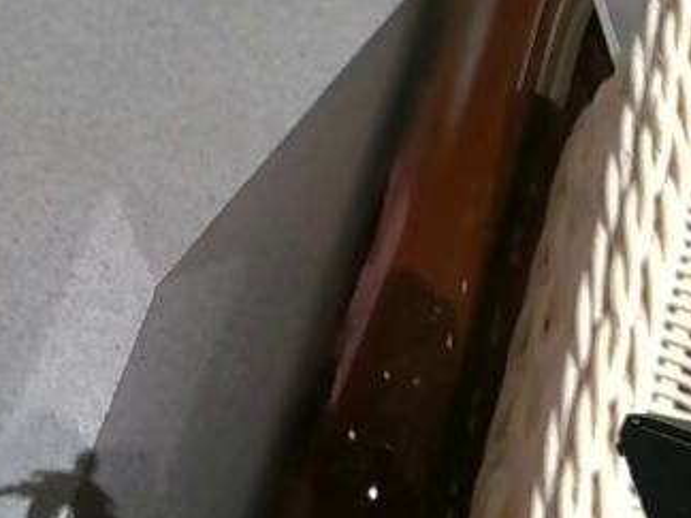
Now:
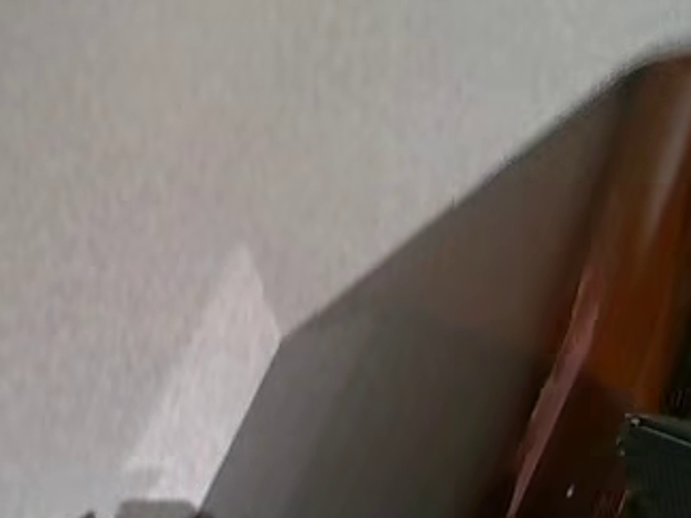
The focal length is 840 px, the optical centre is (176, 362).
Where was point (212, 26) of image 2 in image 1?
out of view
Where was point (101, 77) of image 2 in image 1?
out of view
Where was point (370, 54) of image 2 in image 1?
out of view
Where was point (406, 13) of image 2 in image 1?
out of view
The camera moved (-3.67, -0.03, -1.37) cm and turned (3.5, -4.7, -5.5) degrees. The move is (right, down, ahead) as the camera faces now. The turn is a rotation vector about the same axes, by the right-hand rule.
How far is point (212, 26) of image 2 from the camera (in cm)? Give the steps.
Match in image 1: out of view, so can't triangulate
Estimated depth ≈ 68.1 cm
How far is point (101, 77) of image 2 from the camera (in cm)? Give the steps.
Match in image 1: out of view, so can't triangulate
Estimated depth ≈ 66.3 cm
